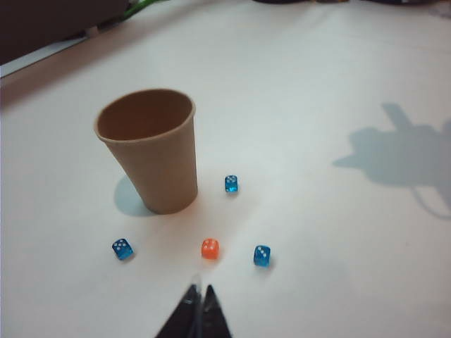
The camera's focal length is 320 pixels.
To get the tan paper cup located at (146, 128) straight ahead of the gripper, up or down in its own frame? down
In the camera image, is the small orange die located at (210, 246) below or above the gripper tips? above
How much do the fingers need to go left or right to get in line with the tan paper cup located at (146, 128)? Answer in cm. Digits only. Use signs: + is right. -7.0
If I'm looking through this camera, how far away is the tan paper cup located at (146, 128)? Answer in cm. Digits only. 28.9
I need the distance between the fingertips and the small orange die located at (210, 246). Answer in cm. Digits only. 15.5
